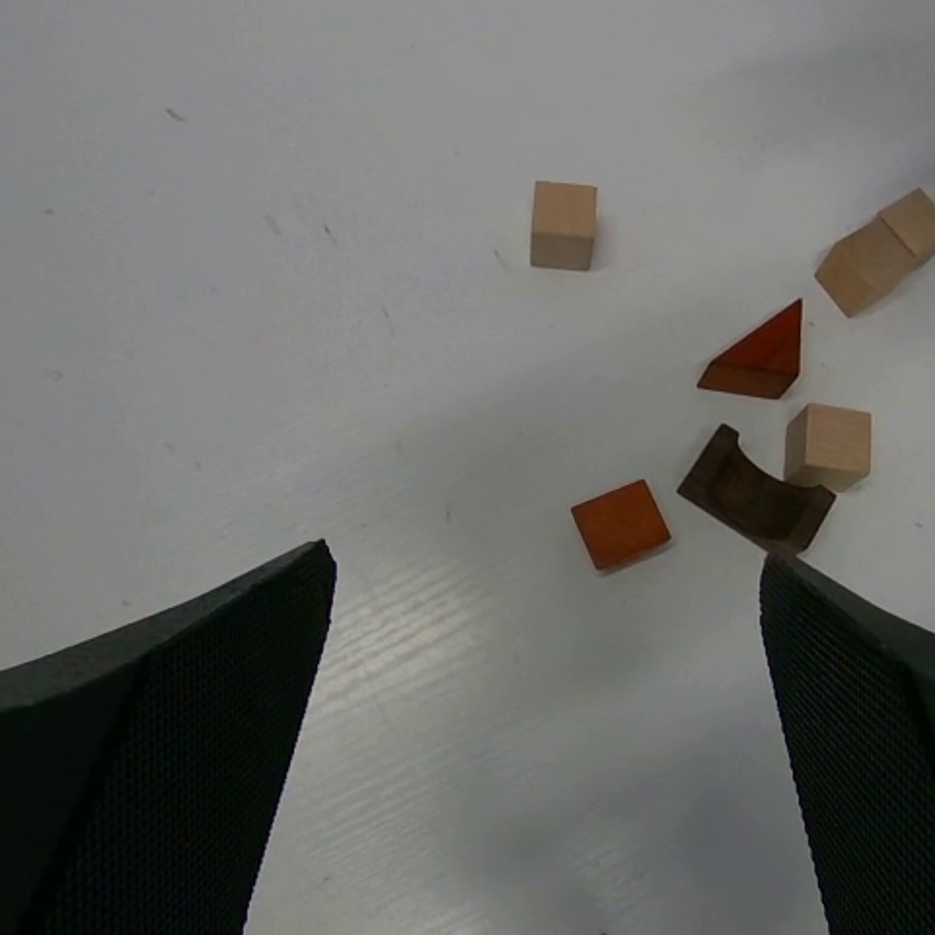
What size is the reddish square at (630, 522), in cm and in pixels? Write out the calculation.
Actual size: about 3.5 cm
Edge pixels: (585, 541), (659, 510)
Size in pixels = sqrt((659 - 585)^2 + (541 - 510)^2) = 80 px
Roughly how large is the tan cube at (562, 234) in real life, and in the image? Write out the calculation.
Actual size: about 3.9 cm
Edge pixels: (560, 267), (567, 183)
Size in pixels = sqrt((567 - 560)^2 + (267 - 183)^2) = 84 px
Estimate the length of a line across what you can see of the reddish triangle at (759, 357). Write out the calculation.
Actual size: about 3.2 cm
Edge pixels: (746, 338), (784, 390)
Size in pixels = sqrt((784 - 746)^2 + (390 - 338)^2) = 64 px
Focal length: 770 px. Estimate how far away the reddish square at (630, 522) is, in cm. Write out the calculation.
Distance from the camera = focal length * actual size / size in pixels = 770 * 3.5 / 80 = 33.7 cm
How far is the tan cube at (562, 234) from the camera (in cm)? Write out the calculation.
Distance from the camera = focal length * actual size / size in pixels = 770 * 3.9 / 84 = 35.8 cm
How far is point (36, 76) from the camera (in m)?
0.397
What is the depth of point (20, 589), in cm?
32.2
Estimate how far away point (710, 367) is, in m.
0.352
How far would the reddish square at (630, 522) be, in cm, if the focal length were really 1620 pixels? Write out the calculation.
Distance from the camera = focal length * actual size / size in pixels = 1620 * 3.5 / 80 = 70.9 cm
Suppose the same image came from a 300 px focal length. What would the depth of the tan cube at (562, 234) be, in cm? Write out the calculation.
Distance from the camera = focal length * actual size / size in pixels = 300 * 3.9 / 84 = 13.9 cm
